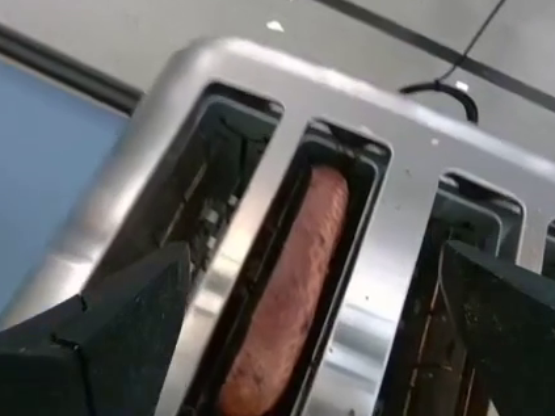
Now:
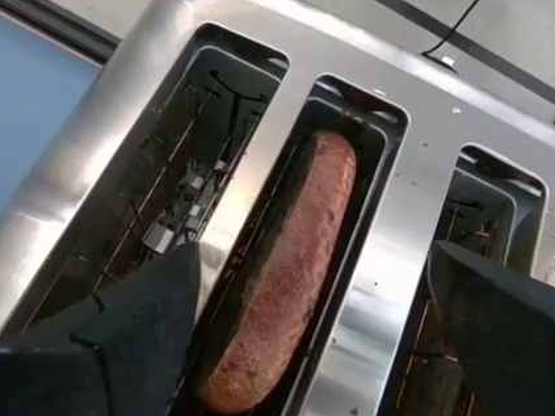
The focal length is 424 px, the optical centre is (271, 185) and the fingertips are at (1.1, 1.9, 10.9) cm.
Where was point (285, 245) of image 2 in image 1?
[282, 266]
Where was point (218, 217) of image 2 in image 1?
[226, 245]
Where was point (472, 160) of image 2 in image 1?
[456, 185]
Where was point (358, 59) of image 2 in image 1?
[346, 102]
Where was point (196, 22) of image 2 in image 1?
[204, 81]
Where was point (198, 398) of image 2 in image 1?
[217, 406]
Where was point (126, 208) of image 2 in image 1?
[149, 243]
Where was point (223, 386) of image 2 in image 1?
[235, 392]
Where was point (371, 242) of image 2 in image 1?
[362, 261]
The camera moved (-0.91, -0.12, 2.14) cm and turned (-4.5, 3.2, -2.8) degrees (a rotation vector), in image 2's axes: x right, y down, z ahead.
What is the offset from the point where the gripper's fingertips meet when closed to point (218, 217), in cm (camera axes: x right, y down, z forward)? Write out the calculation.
In image 1: (226, 245)
Lens distortion: small
Without the rotation = (226, 245) rotated by (4.5, -3.2, 2.8) degrees = (200, 209)
Shift in x = 200 - 218 = -18 px
Pixels from centre = 200 - 271 = -71 px
Depth = (focal length · move right - pixels from centre · move ahead) / shift = (424 · (-0.91) - (-71) · 2.14) / (-18) = (-385.84 - (-151.94)) / (-18) = -233.9 / (-18) = 13.0 cm
Right of the camera = (x - centre x) · depth / focal length = (218 - 271) · 13.0 / 424 = -1.6 cm
Down from the camera = (y - centre y) · depth / focal length = (217 - 185) · 13.0 / 424 = 1.0 cm
From the fingertips = (right, down, depth) - fingertips = (-1.6, 1.0, 13.0) - (1.1, 1.9, 10.9) = (-2.7, -0.9, 2.1) cm
Would the fingertips close on that exact spot? no
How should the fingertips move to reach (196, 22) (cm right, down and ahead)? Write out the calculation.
In image 1: (204, 81)
Lens distortion: small
Without the rotation = (204, 81) rotated by (4.5, -3.2, 2.8) degrees = (184, 40)
Shift in y = 40 - 22 = 18 px
Pixels from centre = 40 - 185 = -145 px
Depth = (focal length · move down - pixels from centre · move ahead) / shift = (424 · (-0.12) - (-145) · 2.14) / 18 = (-50.88 - (-310.3)) / 18 = 259.42 / 18 = 14.4 cm
Right of the camera = (x - centre x) · depth / focal length = (196 - 271) · 14.4 / 424 = -2.5 cm
Down from the camera = (y - centre y) · depth / focal length = (22 - 185) · 14.4 / 424 = -5.5 cm
From the fingertips = (right, down, depth) - fingertips = (-2.5, -5.5, 14.4) - (1.1, 1.9, 10.9) = (-3.6, -7.4, 3.5) cm
Would the fingertips close on that exact spot? no
